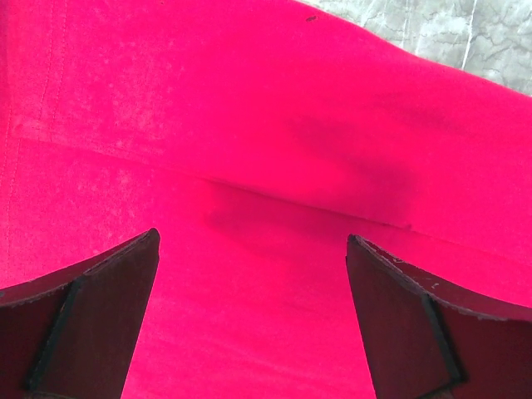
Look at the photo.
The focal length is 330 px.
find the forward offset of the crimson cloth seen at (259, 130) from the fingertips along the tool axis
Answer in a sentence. The remaining forward travel before the fingers are even with the crimson cloth seen at (259, 130) is 7.0 centimeters.
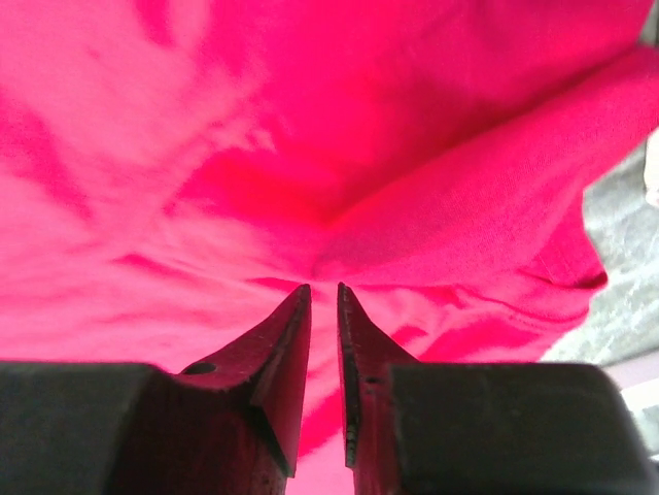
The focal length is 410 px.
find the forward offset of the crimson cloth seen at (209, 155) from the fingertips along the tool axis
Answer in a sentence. The remaining forward travel before the fingers are even with the crimson cloth seen at (209, 155) is 4.1 centimeters.
